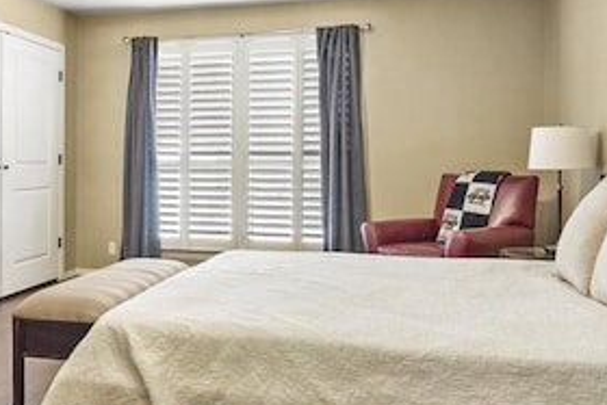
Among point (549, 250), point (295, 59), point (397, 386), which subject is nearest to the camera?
point (397, 386)

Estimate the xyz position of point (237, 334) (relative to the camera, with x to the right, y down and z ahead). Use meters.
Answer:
(-0.19, 0.36, 1.84)

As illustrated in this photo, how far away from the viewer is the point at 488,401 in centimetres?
172

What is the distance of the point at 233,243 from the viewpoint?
5662 millimetres

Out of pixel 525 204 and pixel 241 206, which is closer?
pixel 525 204

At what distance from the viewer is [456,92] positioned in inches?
211

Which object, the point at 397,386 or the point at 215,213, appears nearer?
the point at 397,386

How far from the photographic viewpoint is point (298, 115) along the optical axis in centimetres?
553

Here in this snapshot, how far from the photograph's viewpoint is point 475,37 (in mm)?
5318

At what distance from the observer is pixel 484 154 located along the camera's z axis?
5.39 metres

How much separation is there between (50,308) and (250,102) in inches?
139

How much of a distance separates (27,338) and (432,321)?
1421 millimetres

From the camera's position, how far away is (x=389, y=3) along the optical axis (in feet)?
17.8

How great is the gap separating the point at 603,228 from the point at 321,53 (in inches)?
128

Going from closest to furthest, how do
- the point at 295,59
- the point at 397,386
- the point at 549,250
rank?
the point at 397,386
the point at 549,250
the point at 295,59

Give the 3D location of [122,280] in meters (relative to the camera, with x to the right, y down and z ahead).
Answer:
(-0.73, 0.31, 2.57)

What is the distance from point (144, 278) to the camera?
2656mm

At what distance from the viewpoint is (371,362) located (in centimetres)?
178

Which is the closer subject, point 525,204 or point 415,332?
point 415,332

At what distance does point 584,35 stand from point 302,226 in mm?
2464

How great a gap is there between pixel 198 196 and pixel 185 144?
47 cm

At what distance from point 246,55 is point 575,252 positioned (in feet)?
11.7

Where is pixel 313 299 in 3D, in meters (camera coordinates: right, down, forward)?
(0.02, 0.31, 2.21)
